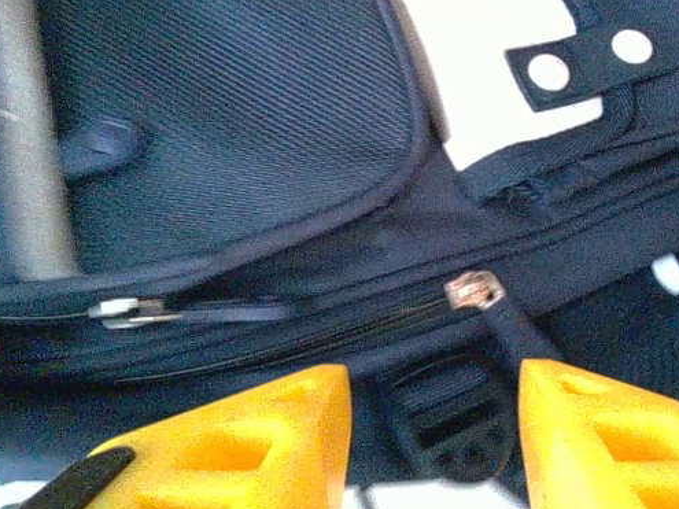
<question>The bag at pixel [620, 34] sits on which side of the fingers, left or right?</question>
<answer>That's right.</answer>
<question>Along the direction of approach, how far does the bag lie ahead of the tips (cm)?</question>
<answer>Estimated 13.1cm.</answer>
